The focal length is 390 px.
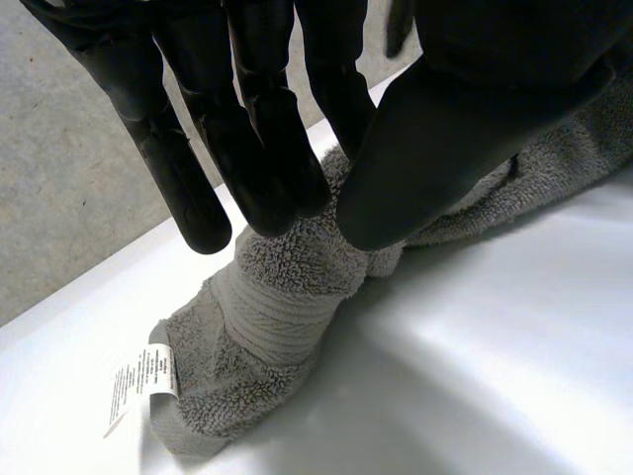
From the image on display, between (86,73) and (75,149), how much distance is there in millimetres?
125

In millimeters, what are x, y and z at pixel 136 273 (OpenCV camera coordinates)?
(-267, 49, 572)

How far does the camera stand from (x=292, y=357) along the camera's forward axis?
256 millimetres

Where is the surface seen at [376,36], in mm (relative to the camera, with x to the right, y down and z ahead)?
(134, -466, 879)

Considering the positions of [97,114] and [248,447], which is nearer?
[248,447]

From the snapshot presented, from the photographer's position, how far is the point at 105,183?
67.0cm

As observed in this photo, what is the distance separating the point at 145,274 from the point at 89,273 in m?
0.182

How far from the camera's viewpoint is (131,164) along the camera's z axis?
0.685m

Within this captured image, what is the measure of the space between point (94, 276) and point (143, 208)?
0.482ft

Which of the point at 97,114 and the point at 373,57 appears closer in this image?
the point at 97,114

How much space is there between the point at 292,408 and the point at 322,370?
0.034 meters

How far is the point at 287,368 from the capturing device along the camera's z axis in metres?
0.258

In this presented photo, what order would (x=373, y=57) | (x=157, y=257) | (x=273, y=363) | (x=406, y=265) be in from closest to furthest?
(x=273, y=363)
(x=406, y=265)
(x=157, y=257)
(x=373, y=57)

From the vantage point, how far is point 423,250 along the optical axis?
34.2 centimetres

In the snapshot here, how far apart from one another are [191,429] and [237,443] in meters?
0.035

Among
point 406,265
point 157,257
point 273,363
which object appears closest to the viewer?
point 273,363

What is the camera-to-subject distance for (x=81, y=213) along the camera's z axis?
0.661 metres

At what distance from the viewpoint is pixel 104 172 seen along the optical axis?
66.7 centimetres

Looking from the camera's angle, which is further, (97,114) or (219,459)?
(97,114)

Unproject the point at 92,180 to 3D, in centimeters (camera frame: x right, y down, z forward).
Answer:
(-38.5, -10.3, 66.0)

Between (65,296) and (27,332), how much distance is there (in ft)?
0.241

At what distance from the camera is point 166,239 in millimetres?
635

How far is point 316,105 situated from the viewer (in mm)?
837
